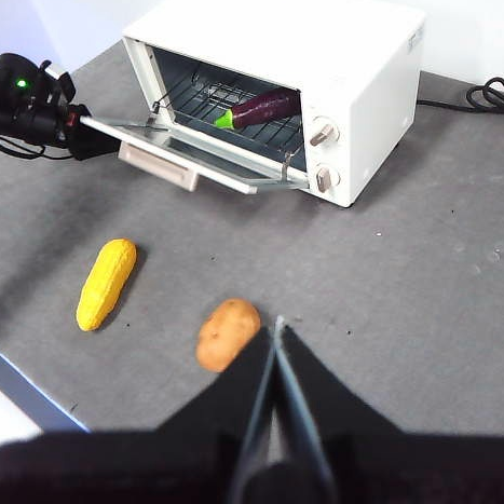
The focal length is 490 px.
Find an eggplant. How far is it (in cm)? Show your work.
Location: (280, 104)
Opposite edges: (254, 97), (261, 123)
Apparent size = sqrt((261 - 254)^2 + (123 - 97)^2) = 27 px
Physical size ≈ 3.6 cm
Depth = focal length * physical size / apparent size = 490 * 3.6 / 27 = 65.3 cm
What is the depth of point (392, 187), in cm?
71.5
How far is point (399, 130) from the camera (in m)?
0.71
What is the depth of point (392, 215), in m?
0.68
